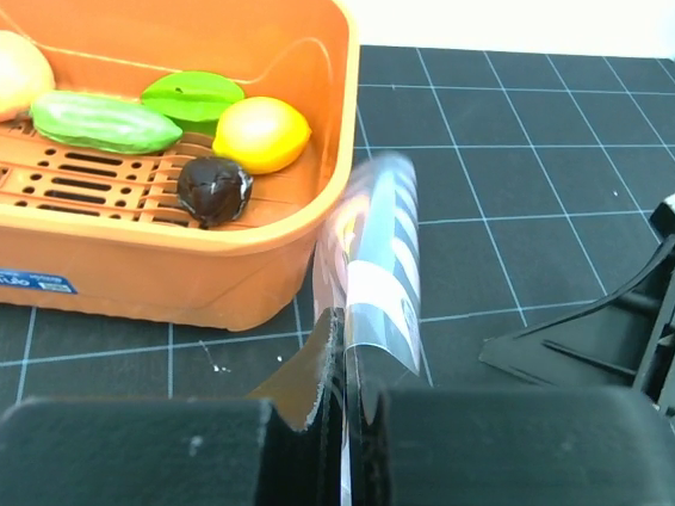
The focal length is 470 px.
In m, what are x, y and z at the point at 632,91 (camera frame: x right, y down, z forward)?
(0.439, -0.241, 0.682)

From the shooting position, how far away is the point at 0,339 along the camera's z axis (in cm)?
36.1

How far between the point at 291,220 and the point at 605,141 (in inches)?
21.03

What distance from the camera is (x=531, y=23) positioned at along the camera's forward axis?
2.194 feet

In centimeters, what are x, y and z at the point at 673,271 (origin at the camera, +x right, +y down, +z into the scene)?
(17.2, 0.9, 23.1)

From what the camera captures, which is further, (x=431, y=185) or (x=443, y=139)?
(x=443, y=139)

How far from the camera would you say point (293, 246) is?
0.286 metres

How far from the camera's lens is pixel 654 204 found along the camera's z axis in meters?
0.553

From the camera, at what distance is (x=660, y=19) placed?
0.704 m

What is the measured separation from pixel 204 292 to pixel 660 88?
0.753m

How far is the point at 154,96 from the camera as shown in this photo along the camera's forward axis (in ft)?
1.456

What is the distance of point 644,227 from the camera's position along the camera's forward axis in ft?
1.739

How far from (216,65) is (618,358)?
417 mm

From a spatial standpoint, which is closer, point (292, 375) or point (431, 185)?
point (292, 375)

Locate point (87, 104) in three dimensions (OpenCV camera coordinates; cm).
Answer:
(-21.7, -12.9, 41.6)

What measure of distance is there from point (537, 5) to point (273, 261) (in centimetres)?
59.8

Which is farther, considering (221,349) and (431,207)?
(431,207)

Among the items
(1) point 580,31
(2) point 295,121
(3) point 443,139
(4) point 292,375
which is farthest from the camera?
(1) point 580,31

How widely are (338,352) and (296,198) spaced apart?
0.344 meters

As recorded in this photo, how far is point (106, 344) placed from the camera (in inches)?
14.57

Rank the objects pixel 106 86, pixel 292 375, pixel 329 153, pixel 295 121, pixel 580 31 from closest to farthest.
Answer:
1. pixel 292 375
2. pixel 329 153
3. pixel 295 121
4. pixel 106 86
5. pixel 580 31

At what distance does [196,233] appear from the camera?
241 mm

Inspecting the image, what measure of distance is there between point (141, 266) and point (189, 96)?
0.722ft
